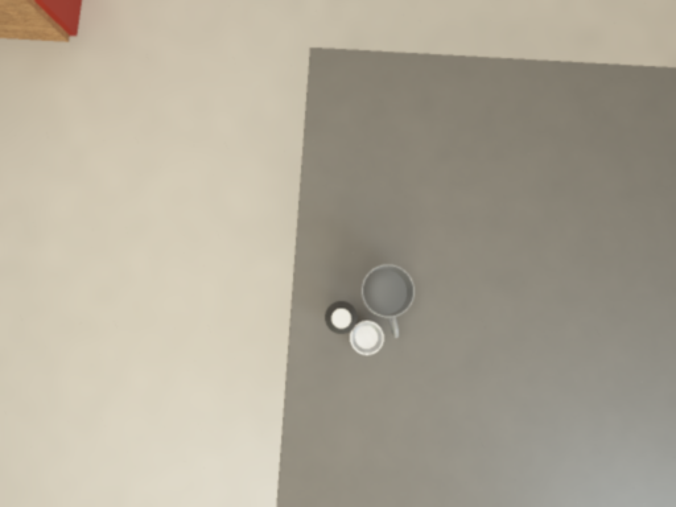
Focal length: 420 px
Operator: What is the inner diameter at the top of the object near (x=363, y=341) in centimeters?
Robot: 6
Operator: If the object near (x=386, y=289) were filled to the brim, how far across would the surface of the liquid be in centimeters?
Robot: 9
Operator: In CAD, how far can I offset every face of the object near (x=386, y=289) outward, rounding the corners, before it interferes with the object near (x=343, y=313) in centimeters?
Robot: 2
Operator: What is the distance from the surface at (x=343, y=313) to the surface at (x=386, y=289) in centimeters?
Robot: 18
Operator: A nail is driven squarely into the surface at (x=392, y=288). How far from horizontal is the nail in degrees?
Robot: 90
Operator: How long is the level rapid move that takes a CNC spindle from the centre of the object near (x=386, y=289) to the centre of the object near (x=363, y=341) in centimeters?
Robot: 9
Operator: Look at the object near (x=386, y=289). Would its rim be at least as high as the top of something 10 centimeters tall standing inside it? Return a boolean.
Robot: false
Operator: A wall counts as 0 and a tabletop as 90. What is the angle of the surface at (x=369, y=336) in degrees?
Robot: 89
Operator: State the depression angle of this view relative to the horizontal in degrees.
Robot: 83
